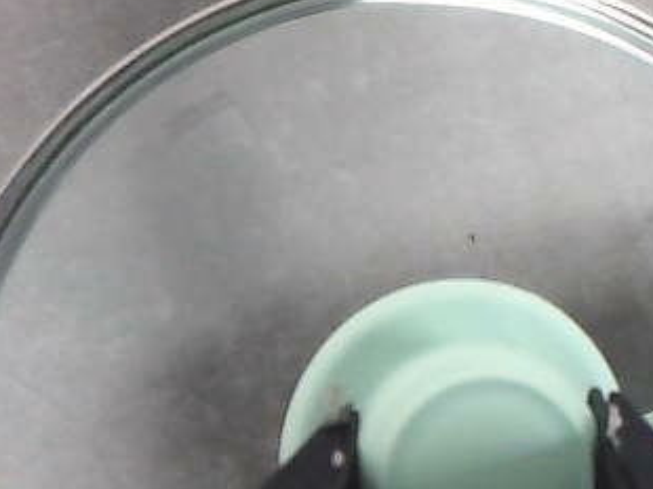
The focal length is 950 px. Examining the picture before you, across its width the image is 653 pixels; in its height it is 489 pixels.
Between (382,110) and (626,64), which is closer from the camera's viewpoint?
(626,64)

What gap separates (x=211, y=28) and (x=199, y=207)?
0.228m

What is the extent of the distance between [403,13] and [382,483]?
0.265ft

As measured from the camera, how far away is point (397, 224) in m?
0.379

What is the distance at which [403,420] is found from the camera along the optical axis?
0.107 m

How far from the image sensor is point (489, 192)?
37.7 cm

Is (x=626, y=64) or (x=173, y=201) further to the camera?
(x=173, y=201)

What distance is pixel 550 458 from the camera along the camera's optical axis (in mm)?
104

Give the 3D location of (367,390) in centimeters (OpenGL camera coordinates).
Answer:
(0.5, -1.7, -11.5)

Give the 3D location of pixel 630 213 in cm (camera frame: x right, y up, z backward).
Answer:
(12.2, 1.2, -37.2)

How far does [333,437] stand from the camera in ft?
0.362

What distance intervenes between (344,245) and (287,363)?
0.050 m

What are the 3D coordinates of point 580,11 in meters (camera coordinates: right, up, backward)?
(0.042, 0.039, -0.154)

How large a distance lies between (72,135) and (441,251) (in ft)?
0.791

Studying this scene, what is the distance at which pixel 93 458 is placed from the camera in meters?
0.368

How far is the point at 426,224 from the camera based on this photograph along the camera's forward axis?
0.379 meters

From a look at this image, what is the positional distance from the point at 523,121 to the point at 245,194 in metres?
0.114

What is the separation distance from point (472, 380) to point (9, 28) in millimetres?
339

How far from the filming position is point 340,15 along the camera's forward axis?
15.5cm

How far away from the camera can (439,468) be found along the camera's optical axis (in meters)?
0.105

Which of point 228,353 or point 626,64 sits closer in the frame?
point 626,64
